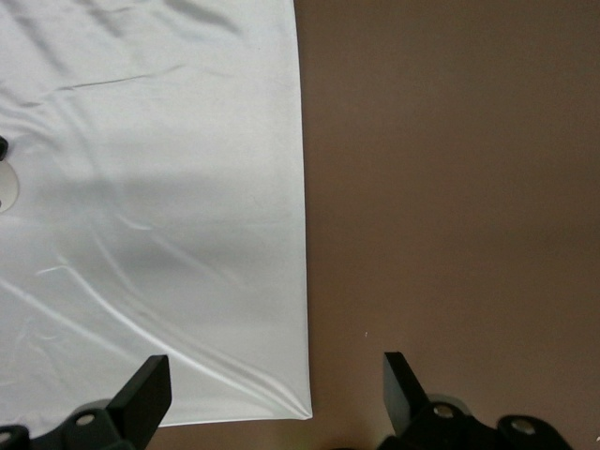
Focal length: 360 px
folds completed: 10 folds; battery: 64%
<question>Say the depth of the spot at (558, 375). [inches] Just the number.</question>
<answer>24.2</answer>
<question>Camera-to-spot at (217, 109) range? [inches] Just the number.</question>
<answer>18.7</answer>
<question>depth from camera for the cloth seen at (141, 234)
[inches] Just the number.</question>
<answer>20.3</answer>
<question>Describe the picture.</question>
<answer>A wrinkled, shiny white cloth lies on a plain brown surface, with black gripper fingers at the bottom edge and part of a white and a black object at the left edge.</answer>
<question>Along the viewing direction, how far away is the spot at (5, 196)? [inches] Just the number.</question>
<answer>19.4</answer>
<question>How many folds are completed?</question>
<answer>10 folds</answer>
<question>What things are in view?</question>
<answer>A white cloth, a brown surface, two black gripper fingers, and partial white and black objects at the left edge.</answer>
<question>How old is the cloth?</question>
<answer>I can't tell the cloth's age from the photo.</answer>
